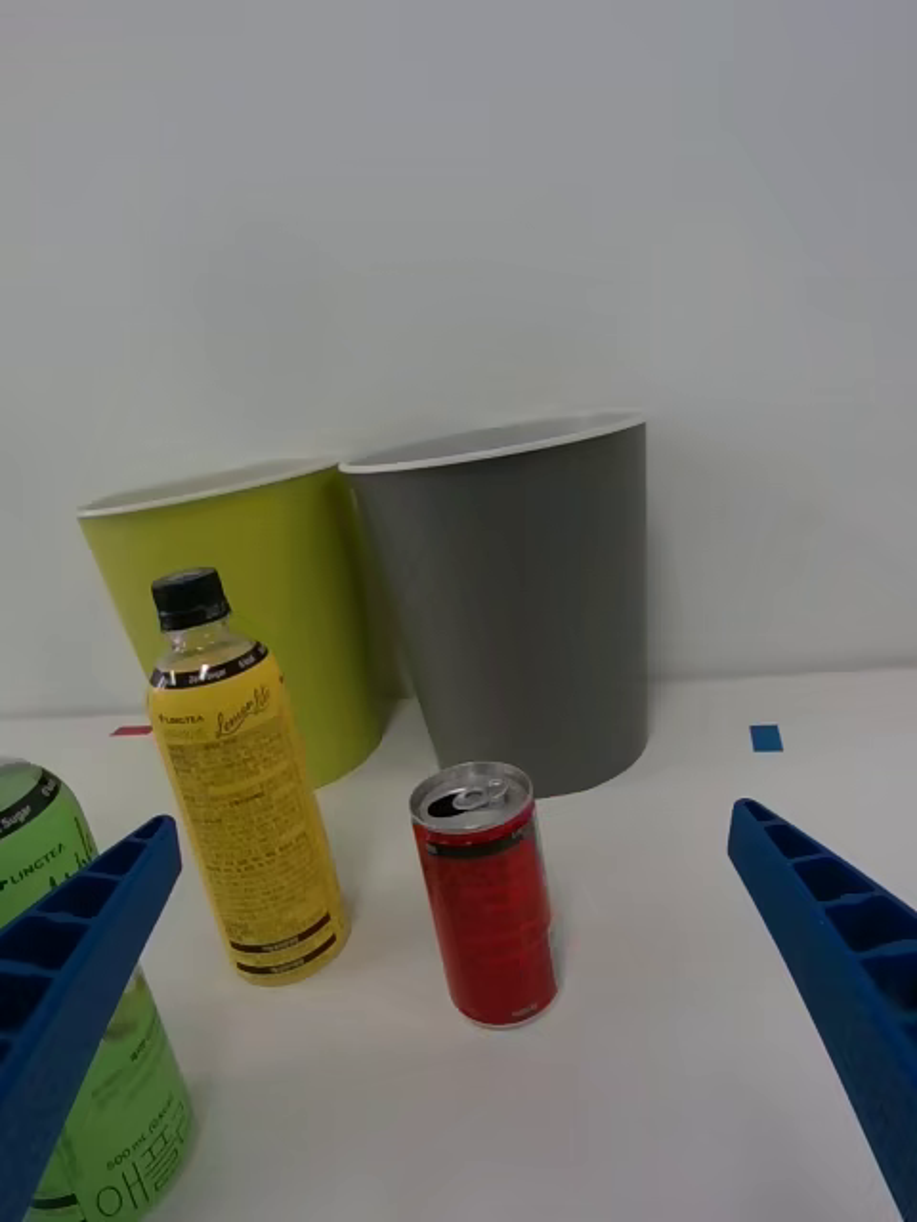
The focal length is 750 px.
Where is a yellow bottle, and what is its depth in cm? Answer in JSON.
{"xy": [224, 728], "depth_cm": 32.8}
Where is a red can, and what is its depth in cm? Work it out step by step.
Position in the image: (478, 850)
Edges: (466, 764), (505, 1026)
Span in pixels = √((505 − 466)² + (1026 − 764)²) = 265 px
True span ≈ 11.3 cm
Depth = focal length × true span ÷ span in pixels = 750 × 11.3 ÷ 265 = 32.0 cm
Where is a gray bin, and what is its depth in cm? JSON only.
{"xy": [520, 592], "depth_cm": 43.6}
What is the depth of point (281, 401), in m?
0.625
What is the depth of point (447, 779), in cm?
33.2
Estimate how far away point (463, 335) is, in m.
0.573
